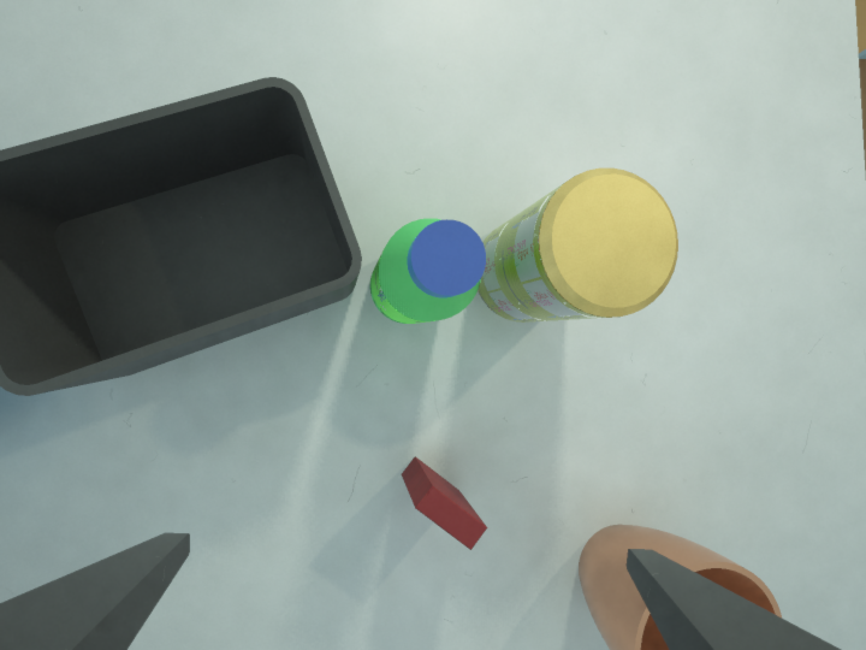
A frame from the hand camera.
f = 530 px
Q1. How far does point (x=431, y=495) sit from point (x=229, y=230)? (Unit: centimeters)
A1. 19.2 cm

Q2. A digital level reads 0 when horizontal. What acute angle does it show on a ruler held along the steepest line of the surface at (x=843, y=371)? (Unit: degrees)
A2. 0 degrees

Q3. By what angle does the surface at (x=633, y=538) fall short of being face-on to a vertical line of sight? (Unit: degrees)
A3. 81 degrees

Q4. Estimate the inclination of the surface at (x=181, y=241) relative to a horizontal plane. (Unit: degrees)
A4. 0 degrees

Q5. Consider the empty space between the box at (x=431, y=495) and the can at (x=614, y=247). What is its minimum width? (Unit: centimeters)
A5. 10.4 cm

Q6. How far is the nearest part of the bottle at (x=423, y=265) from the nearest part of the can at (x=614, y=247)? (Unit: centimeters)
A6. 1.9 cm

